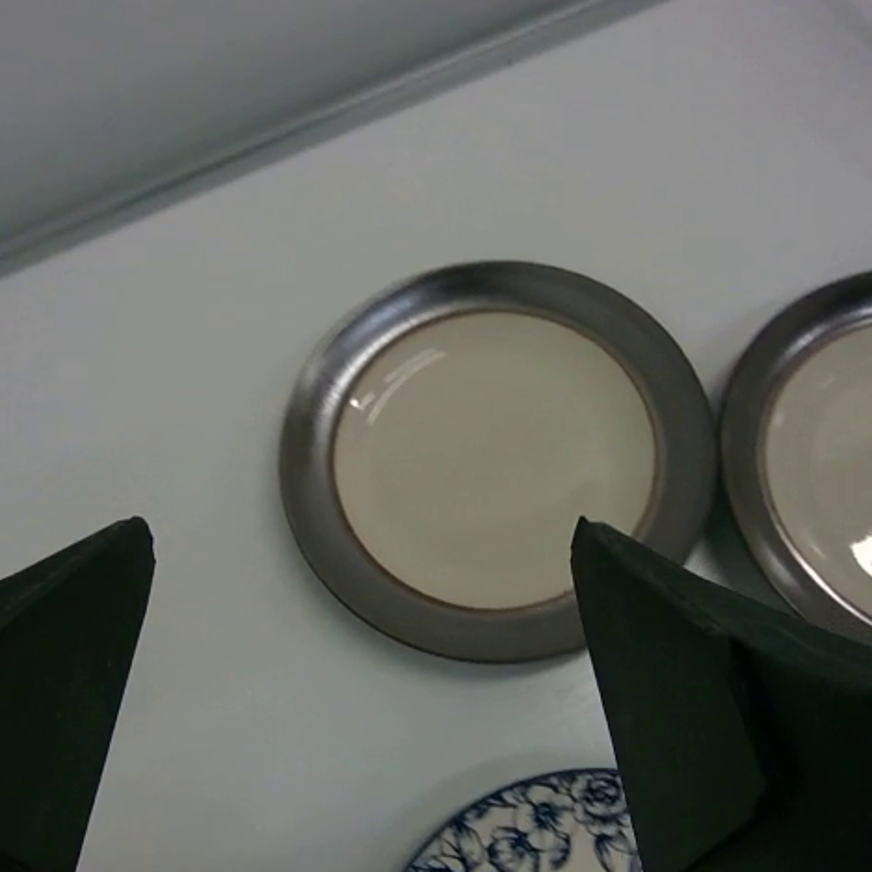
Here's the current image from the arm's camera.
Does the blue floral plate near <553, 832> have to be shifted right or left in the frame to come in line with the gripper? left
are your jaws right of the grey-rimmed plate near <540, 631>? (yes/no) no
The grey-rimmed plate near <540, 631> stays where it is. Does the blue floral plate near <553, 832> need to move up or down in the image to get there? up
